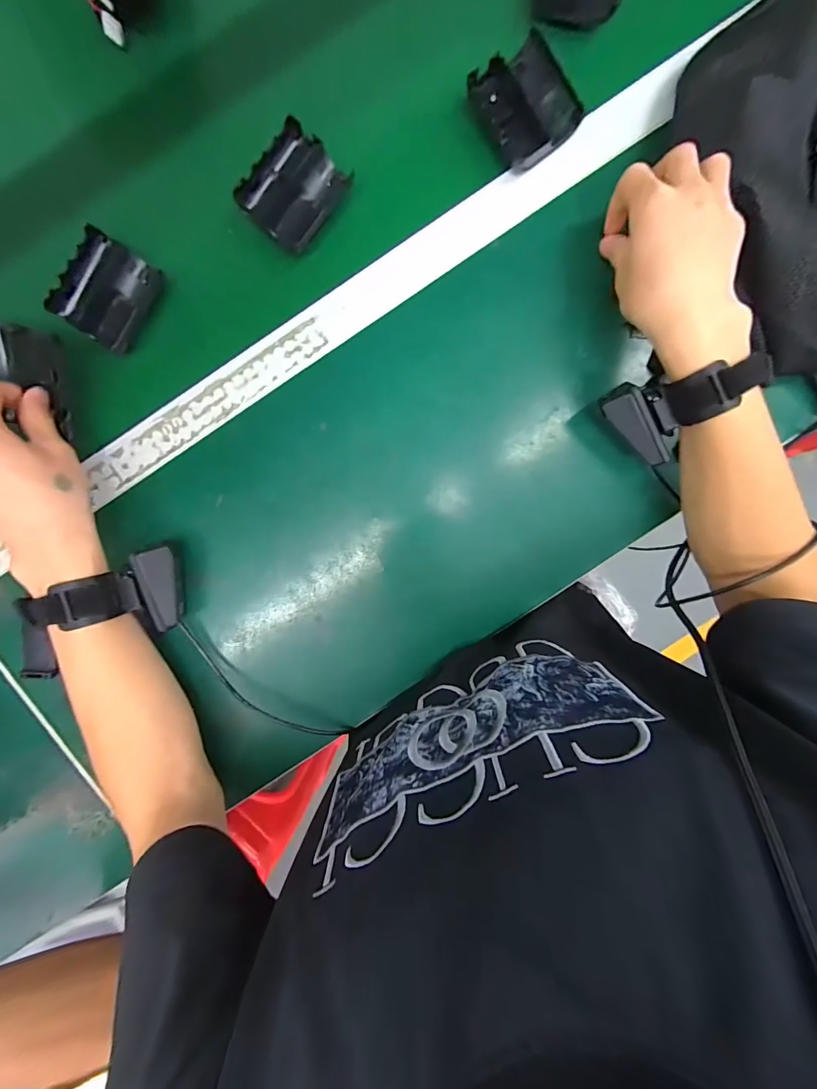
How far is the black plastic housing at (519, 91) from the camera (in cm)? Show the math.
Edges: (492, 56), (554, 150)
Physical size ≈ 9.4 cm
Size in pixels = √((554 − 492)² + (150 − 56)²) = 113 px
Focal length ≈ 390 px
Depth = focal length × physical size / size in pixels = 390 × 9.4 / 113 = 32.4 cm
